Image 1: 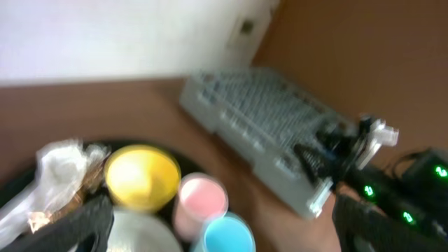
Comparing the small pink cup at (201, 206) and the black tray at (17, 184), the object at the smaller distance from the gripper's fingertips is the small pink cup.
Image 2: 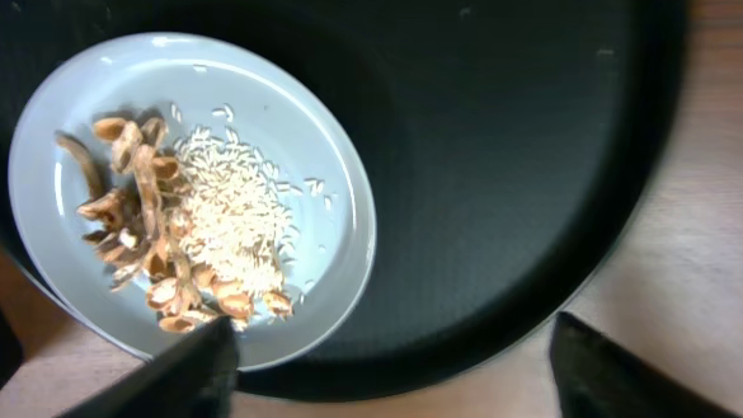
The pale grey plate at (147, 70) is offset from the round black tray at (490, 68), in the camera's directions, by 17.1 cm left, 0.2 cm down and 0.8 cm back.
